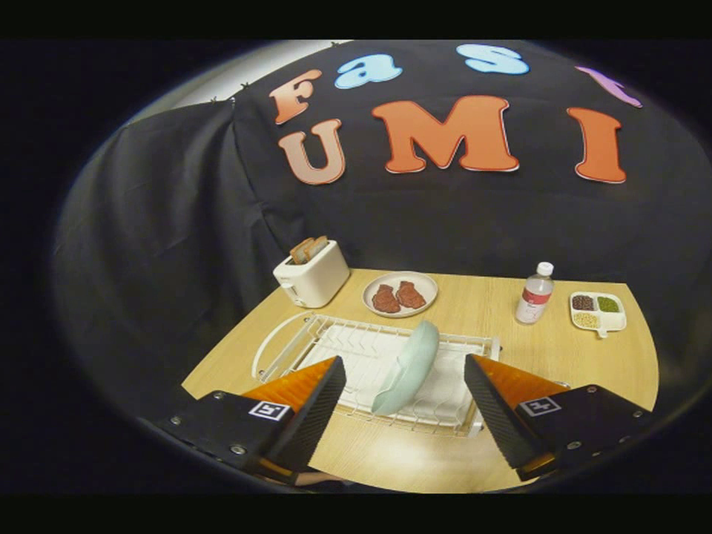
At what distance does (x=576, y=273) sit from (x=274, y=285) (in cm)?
122.0

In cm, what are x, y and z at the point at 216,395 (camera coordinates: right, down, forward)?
(-6.4, 6.1, 7.8)

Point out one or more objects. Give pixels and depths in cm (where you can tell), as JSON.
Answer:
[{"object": "pale green plate", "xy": [407, 368], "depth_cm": 27.4}, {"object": "small bottle", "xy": [535, 294], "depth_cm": 37.1}, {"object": "white wire dish rack", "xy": [330, 343]}, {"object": "white toaster", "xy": [312, 276], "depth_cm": 62.9}]

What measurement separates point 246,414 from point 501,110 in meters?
0.651

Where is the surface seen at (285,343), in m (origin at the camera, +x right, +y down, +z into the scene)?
(-0.195, 0.229, 0.600)

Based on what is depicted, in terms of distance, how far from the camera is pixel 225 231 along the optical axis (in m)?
0.923

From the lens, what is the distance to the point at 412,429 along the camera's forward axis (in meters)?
0.320

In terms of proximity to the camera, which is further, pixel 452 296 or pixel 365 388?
pixel 452 296

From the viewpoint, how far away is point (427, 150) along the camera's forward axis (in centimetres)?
52.2

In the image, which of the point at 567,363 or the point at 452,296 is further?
the point at 452,296

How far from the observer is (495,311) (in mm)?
502

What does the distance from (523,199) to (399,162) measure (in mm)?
339

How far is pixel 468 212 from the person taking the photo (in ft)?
1.883

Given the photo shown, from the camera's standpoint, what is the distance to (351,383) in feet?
1.444

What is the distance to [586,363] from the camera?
0.281 m

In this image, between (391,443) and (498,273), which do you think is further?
(498,273)

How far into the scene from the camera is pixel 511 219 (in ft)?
1.700

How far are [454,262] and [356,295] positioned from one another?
1.039 ft
